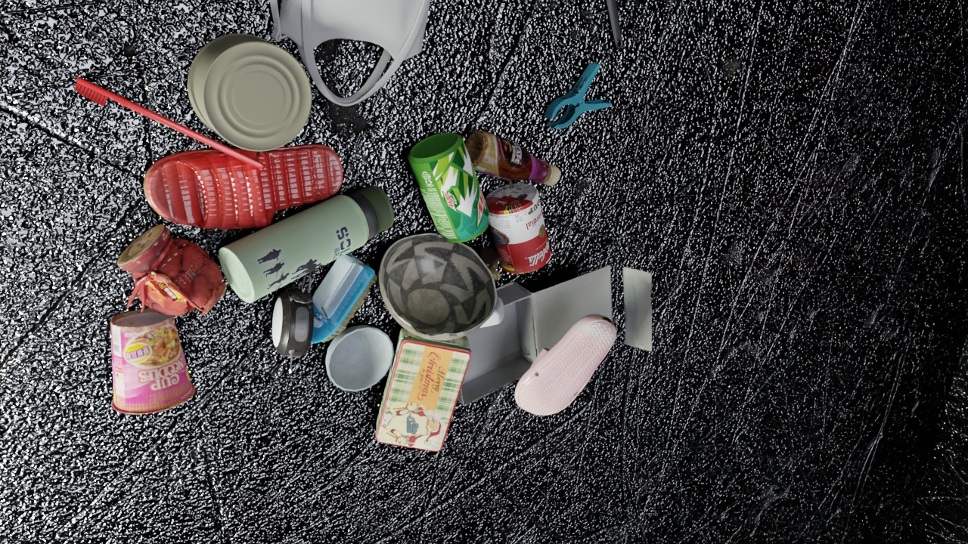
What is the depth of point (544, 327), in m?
1.150
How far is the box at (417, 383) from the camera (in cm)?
110.1
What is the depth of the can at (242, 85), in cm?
81.8
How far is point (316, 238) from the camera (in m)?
0.866
